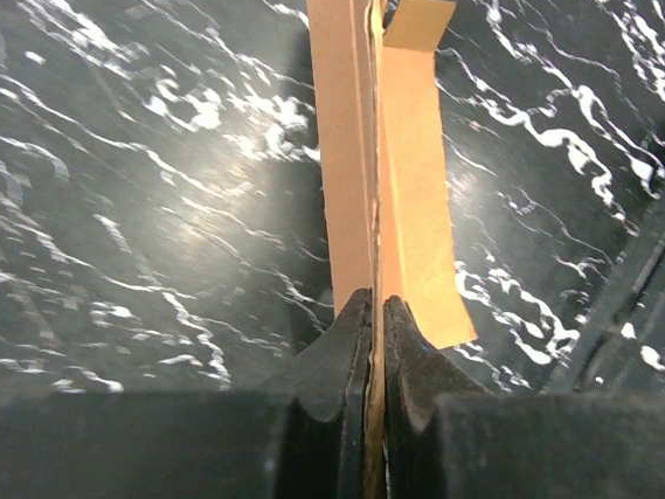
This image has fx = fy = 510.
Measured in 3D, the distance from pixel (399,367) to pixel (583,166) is 35.8 centimeters.
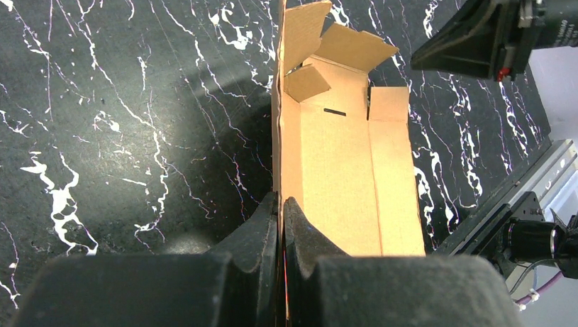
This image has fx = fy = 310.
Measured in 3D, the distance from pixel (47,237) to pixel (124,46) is 15.2 centimeters.
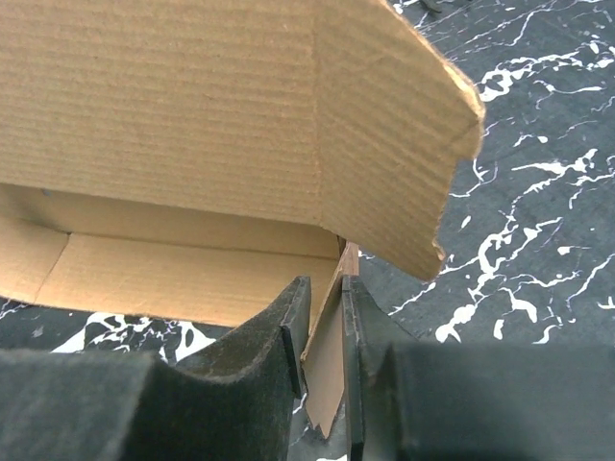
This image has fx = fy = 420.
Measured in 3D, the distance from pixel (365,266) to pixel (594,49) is 28.3 centimeters.
